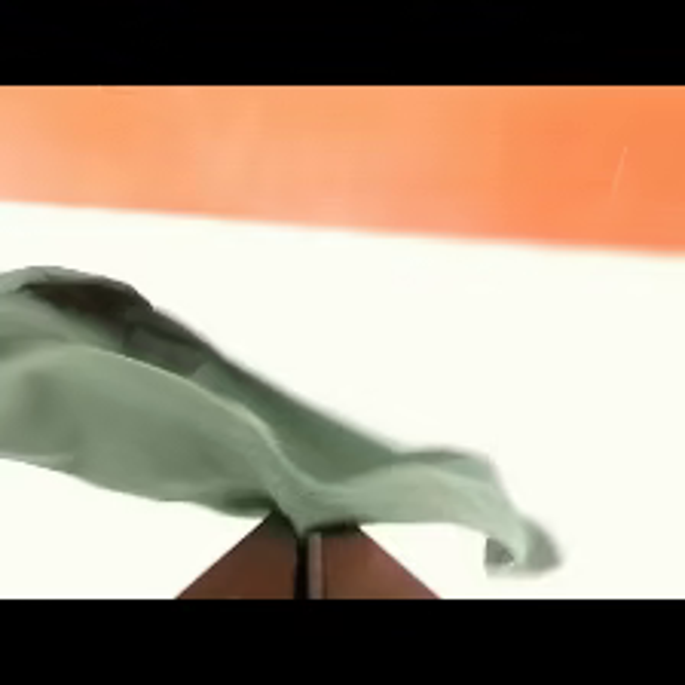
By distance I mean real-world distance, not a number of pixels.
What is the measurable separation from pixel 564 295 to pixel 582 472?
0.15m

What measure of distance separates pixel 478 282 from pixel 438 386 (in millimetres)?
98

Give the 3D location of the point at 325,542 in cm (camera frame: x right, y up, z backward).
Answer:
(0.7, -3.8, -16.3)

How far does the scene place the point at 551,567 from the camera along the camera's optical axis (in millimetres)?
526

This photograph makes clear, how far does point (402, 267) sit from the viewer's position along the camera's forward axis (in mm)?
638

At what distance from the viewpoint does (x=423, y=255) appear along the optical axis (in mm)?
644

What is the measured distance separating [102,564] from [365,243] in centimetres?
39.5

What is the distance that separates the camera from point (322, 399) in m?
0.64

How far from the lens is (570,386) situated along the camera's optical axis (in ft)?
1.84

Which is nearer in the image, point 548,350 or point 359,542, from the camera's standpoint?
point 359,542

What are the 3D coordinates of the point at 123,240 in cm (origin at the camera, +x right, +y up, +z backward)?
(-19.1, 15.5, -77.2)

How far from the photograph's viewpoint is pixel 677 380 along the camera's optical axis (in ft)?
1.73

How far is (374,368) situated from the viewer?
629mm

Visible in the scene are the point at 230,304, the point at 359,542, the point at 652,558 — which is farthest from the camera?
the point at 230,304

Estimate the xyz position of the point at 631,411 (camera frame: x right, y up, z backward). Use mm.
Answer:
(255, -23, -535)

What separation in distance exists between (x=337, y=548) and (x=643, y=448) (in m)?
0.44

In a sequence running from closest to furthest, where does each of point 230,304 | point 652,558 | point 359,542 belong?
point 359,542, point 652,558, point 230,304

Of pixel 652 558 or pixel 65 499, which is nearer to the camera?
pixel 652 558

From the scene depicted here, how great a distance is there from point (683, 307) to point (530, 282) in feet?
0.38

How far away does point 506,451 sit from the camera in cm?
56.4

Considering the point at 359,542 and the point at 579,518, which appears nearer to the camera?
the point at 359,542

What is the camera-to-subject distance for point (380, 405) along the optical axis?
24.27 inches

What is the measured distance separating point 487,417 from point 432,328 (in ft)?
0.31
